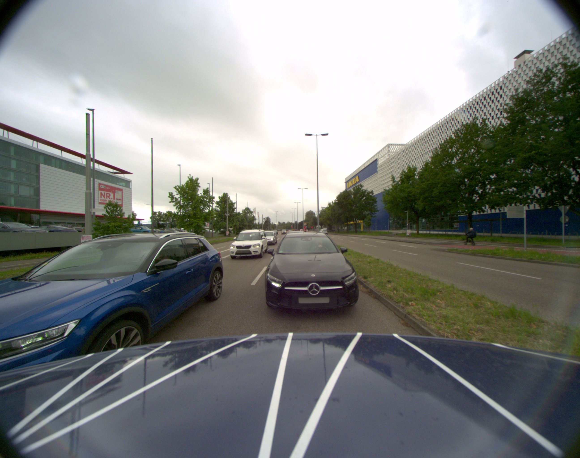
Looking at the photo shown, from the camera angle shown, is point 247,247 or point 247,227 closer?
point 247,247

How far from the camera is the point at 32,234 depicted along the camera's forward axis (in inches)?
616

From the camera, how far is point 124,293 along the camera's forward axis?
7.62 feet

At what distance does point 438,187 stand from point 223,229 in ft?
146

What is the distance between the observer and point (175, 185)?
31400 mm

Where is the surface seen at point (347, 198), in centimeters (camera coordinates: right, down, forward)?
(1745, -1019, 6318)

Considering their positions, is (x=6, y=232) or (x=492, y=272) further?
(x=6, y=232)

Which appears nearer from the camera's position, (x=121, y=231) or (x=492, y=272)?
(x=492, y=272)

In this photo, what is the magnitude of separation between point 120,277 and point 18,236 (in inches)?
797

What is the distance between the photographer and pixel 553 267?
343 inches

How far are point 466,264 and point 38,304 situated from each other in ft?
42.8

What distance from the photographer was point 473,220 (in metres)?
34.5

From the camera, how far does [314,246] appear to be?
5824 mm

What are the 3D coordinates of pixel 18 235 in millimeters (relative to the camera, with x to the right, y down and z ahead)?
(-19836, 335, 14819)

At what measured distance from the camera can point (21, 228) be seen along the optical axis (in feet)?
56.8

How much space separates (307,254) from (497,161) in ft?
94.4

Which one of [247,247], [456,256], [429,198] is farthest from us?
[429,198]

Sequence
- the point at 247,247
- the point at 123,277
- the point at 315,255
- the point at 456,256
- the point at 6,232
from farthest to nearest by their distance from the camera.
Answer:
the point at 6,232 > the point at 456,256 > the point at 247,247 > the point at 315,255 > the point at 123,277

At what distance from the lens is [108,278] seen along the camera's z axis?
3485 millimetres

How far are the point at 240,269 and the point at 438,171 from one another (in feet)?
105

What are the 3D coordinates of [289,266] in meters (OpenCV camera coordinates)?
(-0.03, 0.71, 4.14)

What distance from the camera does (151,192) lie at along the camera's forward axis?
839 inches

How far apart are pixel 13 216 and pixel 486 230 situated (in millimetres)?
112383
